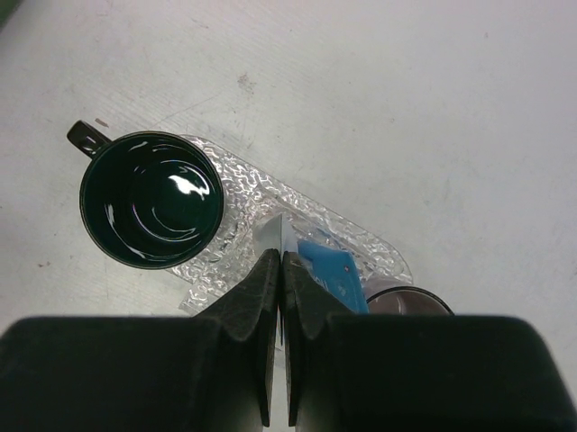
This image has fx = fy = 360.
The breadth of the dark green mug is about 9 centimetres.
